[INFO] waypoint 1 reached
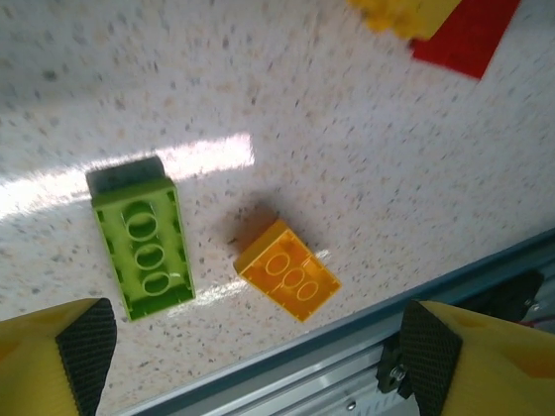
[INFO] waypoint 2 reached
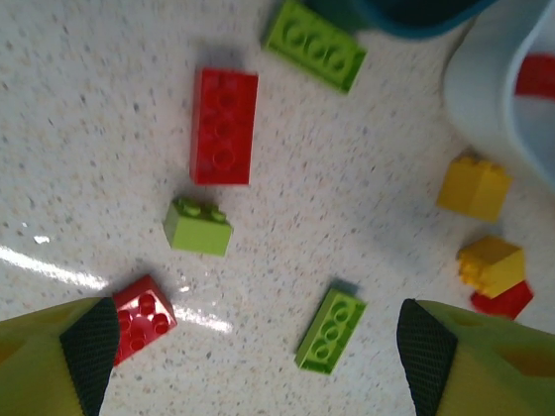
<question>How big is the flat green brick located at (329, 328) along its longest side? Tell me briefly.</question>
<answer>0.066 metres or so.</answer>
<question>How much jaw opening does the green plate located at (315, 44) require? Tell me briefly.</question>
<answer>About 0.031 metres, judging by the image.</answer>
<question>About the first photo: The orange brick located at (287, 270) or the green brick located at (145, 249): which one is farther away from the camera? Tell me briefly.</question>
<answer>The orange brick.</answer>
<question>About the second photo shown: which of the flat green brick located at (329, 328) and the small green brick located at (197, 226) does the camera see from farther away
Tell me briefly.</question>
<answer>The flat green brick.</answer>
